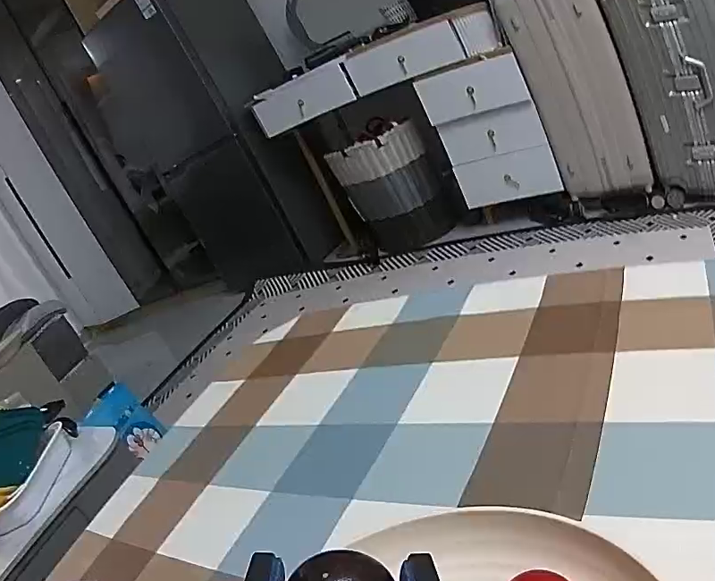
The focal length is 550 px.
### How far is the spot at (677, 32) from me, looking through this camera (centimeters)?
133.8 cm

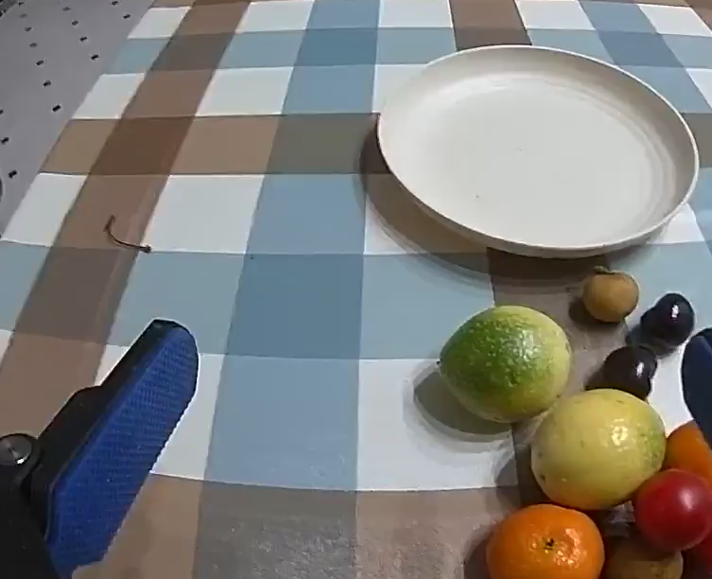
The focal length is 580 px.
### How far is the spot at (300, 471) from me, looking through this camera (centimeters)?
27.3 cm

